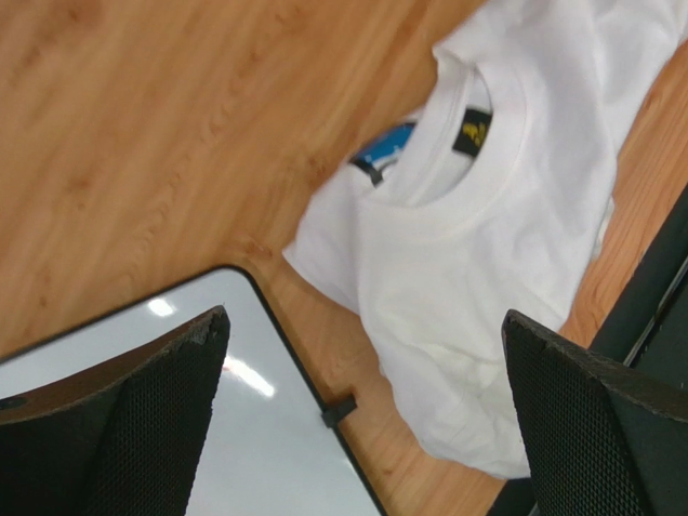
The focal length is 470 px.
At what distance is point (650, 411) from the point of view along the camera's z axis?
0.069 meters

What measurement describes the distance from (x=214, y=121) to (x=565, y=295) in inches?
12.89

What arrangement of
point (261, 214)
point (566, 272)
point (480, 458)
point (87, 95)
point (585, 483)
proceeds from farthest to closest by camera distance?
point (87, 95) → point (261, 214) → point (566, 272) → point (480, 458) → point (585, 483)

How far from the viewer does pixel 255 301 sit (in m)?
0.388

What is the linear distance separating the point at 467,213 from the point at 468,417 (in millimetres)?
142

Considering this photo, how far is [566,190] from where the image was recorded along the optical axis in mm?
325

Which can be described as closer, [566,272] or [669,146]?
[566,272]

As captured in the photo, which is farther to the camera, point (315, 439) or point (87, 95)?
point (87, 95)

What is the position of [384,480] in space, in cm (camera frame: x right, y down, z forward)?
(3.5, 19.1, 39.5)

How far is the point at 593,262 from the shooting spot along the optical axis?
1.230ft

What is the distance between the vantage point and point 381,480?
395 millimetres

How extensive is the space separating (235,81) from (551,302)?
1.066 feet

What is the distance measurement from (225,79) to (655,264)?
0.404 metres

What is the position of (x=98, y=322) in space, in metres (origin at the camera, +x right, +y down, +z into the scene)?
(-0.174, 0.046, 0.340)

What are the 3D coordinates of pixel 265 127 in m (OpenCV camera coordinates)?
(-0.069, -0.116, 0.419)

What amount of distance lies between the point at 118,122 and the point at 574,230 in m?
0.403

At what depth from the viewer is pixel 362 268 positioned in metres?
0.309

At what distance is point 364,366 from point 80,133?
1.110 ft

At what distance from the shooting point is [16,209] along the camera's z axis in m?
0.454

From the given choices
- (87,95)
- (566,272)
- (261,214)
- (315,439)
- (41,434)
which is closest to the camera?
(41,434)

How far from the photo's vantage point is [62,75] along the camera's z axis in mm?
450

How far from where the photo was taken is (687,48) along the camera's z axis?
0.368 m

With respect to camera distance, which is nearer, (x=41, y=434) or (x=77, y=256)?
(x=41, y=434)
